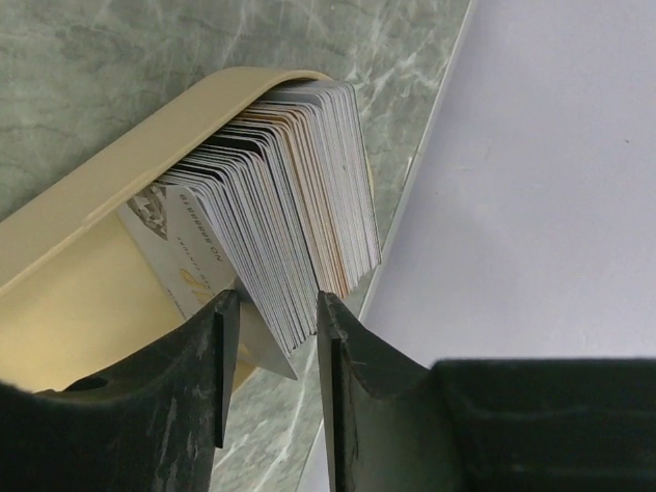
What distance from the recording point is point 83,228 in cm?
11.4

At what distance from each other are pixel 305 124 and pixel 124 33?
0.230ft

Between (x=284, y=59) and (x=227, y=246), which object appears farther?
(x=284, y=59)

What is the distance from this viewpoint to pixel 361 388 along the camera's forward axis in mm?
67

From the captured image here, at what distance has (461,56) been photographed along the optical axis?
0.336m

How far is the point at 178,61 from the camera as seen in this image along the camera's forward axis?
16.4 centimetres

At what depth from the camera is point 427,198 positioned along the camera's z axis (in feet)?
1.172

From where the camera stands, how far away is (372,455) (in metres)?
0.058

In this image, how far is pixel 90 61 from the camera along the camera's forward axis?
14.2 cm

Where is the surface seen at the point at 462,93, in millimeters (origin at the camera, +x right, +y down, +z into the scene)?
(100, -114, 343)

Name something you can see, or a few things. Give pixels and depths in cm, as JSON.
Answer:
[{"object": "tan tray", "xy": [54, 236], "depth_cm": 11.4}]

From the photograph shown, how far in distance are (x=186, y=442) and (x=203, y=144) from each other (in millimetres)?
94

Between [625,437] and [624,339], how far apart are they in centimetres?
29.5

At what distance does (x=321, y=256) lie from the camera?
16.6cm

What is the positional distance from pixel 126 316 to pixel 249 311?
2.43 inches

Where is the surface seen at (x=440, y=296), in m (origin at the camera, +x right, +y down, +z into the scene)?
(0.085, 0.038, 0.349)

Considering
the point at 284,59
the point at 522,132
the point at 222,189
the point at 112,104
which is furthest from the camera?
the point at 522,132
